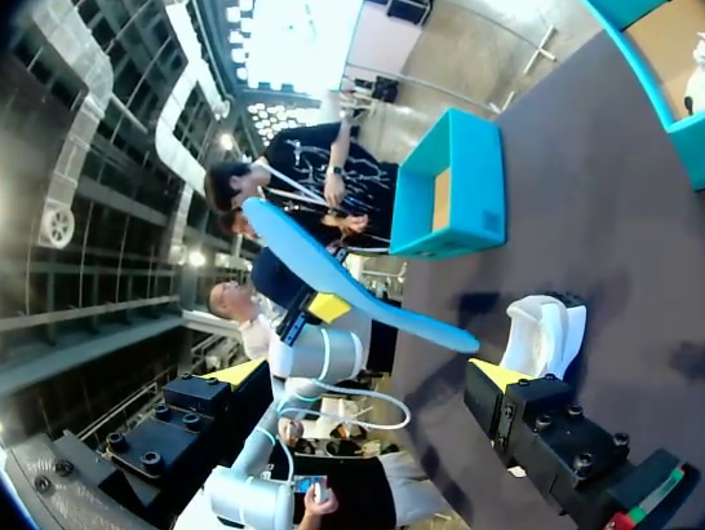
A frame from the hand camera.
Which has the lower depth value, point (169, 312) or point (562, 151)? Point (562, 151)
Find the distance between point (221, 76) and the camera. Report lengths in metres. 4.67 m
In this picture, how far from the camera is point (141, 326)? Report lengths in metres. 4.19 m
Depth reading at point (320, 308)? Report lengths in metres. 0.25 m
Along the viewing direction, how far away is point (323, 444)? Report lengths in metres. 3.16 m
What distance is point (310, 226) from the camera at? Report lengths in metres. 1.15 m
